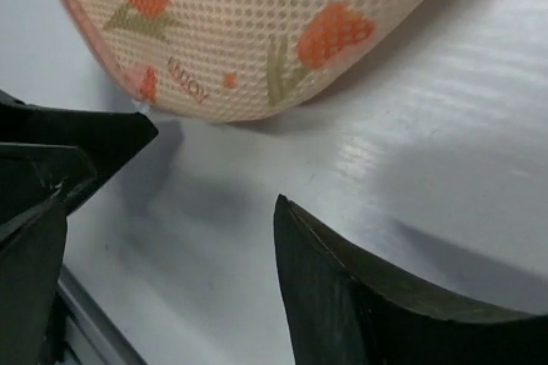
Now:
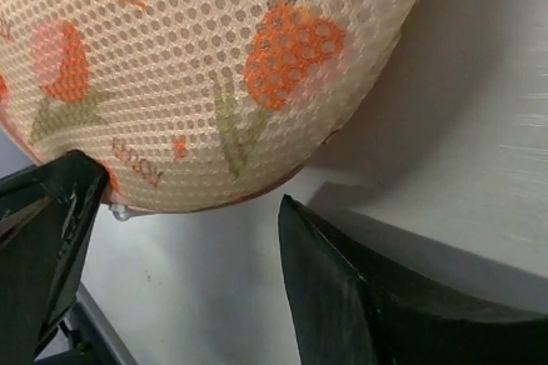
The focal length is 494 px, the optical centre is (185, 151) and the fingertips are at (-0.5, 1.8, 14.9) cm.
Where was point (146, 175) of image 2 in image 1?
[193, 93]
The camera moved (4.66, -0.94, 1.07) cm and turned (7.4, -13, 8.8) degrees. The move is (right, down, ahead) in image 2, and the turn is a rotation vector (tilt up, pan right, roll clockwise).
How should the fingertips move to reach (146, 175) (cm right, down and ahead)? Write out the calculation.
In image 1: (193, 93)
Lens distortion: small
Corrected for the turn = (193, 93) rotated by (-7.4, 13, -8.8) degrees = (302, 147)
Shift in x = 302 − 146 = 156 px
Pixels from centre = 302 − 185 = 117 px
Depth = (focal length × move right − pixels from centre × move ahead) ÷ shift = (494 × 4.66 − 117 × 1.07) ÷ 156 = (2302.04 − 125.19) ÷ 156 = 2176.85 ÷ 156 = 14.0 cm
Right of the camera = (x − centre x) × depth ÷ focal length = (146 − 185) × 14.0 ÷ 494 = -1.1 cm
Down from the camera = (y − centre y) × depth ÷ focal length = (175 − 151) × 14.0 ÷ 494 = 0.7 cm
From the fingertips = (right, down, depth) − fingertips = (-1.1, 0.7, 14.0) − (-0.5, 1.8, 14.9) = (-0.6, -1.1, -0.9) cm
Would the fingertips close on that exact spot? maybe
